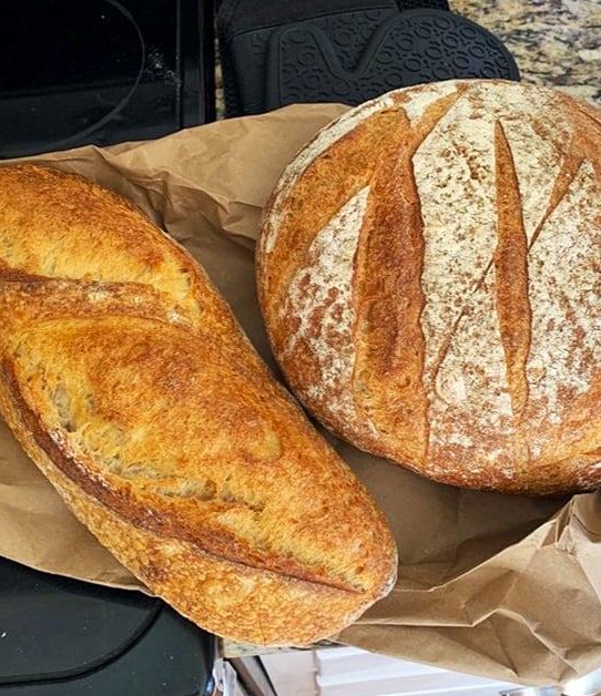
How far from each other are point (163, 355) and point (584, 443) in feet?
1.05

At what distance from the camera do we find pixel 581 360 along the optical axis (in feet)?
2.04

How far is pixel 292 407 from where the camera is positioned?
2.24 feet

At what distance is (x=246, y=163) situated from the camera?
2.69ft

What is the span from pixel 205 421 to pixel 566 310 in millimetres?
276

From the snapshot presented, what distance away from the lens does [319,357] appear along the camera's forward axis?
67cm

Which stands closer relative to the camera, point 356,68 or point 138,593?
point 138,593

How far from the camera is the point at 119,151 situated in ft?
2.65

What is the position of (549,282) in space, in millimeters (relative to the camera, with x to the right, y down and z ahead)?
(186, -49, 632)

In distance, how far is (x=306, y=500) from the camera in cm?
61

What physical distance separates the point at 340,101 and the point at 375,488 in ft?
1.32

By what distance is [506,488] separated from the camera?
0.66m

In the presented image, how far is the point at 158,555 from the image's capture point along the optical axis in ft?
2.01

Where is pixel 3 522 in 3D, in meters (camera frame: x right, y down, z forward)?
(-0.23, 0.13, 0.67)

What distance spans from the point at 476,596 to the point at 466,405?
148mm

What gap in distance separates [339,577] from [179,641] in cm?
13

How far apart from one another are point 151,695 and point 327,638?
137 millimetres

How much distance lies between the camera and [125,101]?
896 mm

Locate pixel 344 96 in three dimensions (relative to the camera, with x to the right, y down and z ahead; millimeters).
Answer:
(45, -258, 872)

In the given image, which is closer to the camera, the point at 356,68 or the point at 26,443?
the point at 26,443

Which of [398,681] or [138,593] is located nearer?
[138,593]
